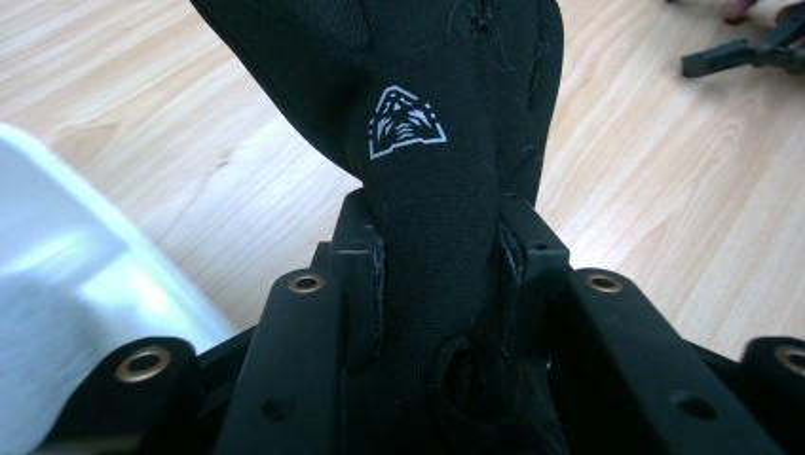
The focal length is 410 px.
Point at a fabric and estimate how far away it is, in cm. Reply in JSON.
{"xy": [428, 162], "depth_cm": 8.9}
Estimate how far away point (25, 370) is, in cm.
19.7
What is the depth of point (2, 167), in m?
0.163
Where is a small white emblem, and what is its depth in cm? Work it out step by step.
Location: (405, 122)
Edge pixels: (370, 125), (432, 111)
Apparent size = √((432 - 370)² + (125 - 111)²) = 64 px
True size ≈ 1.4 cm
Distance = focal length × true size / apparent size = 410 × 1.4 / 64 = 9.0 cm
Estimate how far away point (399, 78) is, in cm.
9.4
